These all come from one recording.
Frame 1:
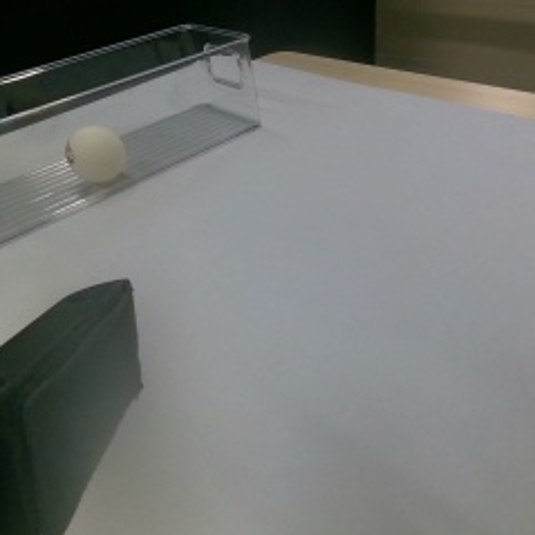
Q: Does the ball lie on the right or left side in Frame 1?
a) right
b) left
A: b
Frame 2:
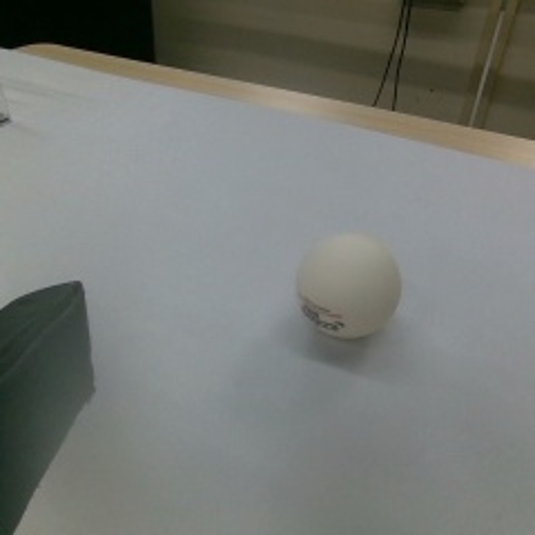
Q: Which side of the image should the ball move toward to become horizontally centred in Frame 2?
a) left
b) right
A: a
